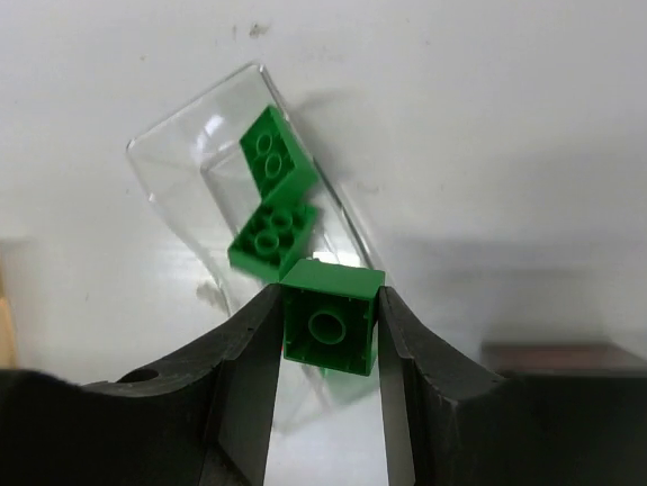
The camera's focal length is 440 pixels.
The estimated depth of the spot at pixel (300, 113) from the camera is 266 millimeters.
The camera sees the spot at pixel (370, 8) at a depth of 256 millimeters.
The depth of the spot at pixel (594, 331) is 234 millimeters.
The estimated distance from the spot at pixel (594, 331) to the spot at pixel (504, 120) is 127 millimeters.
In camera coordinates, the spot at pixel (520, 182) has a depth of 241 millimeters.
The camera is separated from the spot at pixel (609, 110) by 230 millimeters.
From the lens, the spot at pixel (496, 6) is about 240 millimeters away.
